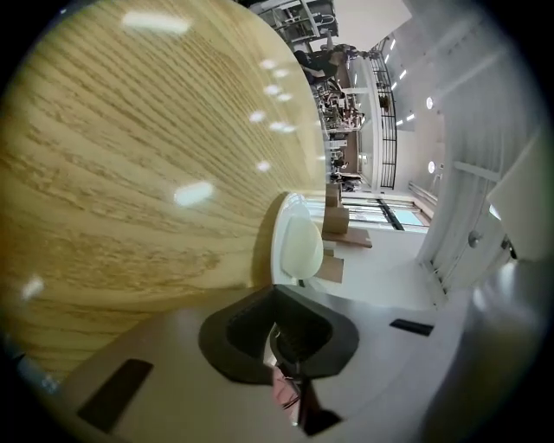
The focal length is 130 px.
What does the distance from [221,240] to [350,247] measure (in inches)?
115.41

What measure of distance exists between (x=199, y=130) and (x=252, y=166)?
4.6cm

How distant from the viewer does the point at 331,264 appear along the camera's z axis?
7.291 ft

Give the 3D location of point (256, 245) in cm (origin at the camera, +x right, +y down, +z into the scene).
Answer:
(-1.5, 2.0, 11.0)

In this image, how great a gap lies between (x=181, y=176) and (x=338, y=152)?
23.188 ft

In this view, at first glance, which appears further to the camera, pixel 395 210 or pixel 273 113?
pixel 395 210

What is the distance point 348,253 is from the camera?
93.44 inches

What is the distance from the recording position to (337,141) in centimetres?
525.9

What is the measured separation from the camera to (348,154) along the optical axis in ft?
17.512

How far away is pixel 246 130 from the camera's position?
0.082 m

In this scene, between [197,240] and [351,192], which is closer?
[197,240]

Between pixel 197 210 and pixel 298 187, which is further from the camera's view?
pixel 298 187

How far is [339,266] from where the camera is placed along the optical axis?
214.7cm

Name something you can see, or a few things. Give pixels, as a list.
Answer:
- plate [281,227]

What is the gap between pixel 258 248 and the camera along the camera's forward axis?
11.3cm

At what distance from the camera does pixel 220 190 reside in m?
0.072

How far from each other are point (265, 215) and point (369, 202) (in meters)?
5.905

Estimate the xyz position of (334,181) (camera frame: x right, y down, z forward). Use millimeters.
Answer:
(2623, -1769, 5243)
